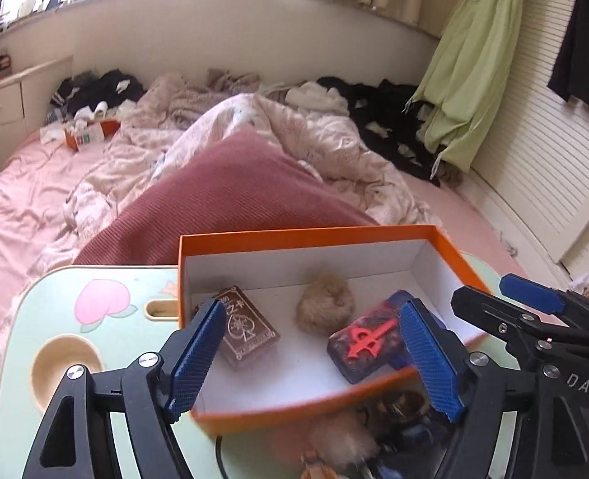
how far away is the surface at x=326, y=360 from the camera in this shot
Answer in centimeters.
20 cm

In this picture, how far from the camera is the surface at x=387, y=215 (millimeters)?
612 mm

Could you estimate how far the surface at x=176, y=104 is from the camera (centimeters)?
84 cm

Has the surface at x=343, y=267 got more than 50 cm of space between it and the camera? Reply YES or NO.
NO

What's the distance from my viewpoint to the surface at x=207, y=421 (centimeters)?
11 cm

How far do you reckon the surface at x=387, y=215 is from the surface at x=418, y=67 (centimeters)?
102 cm

